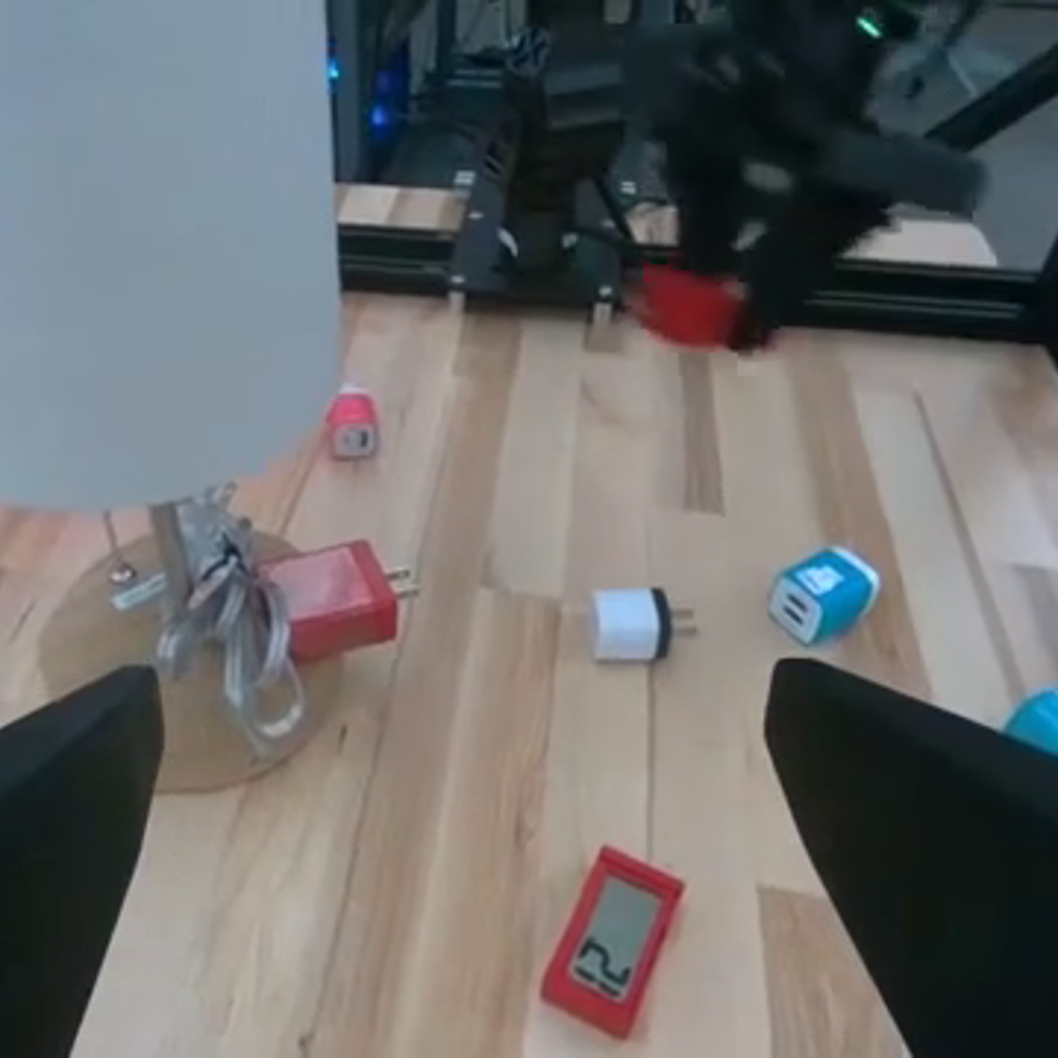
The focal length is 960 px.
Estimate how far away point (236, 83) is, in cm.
24.7
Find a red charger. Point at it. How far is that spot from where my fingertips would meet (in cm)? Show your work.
Where the fingertips would meet: at (479, 706), depth ≈ 11.0 cm
Red charger: at (342, 592), depth ≈ 42.9 cm
Ahead = object depth − fingertip depth = 42.9 − 11.0 = 31.9 cm
Right of the fingertips ≈ -3.2 cm
Down from the fingertips ≈ 0.4 cm
Total distance = √(ahead² + right² + down²) = √(31.9² + (-3.2)² + 0.4²) = 32.1 cm
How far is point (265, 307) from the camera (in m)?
0.290
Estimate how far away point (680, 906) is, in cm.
38.3
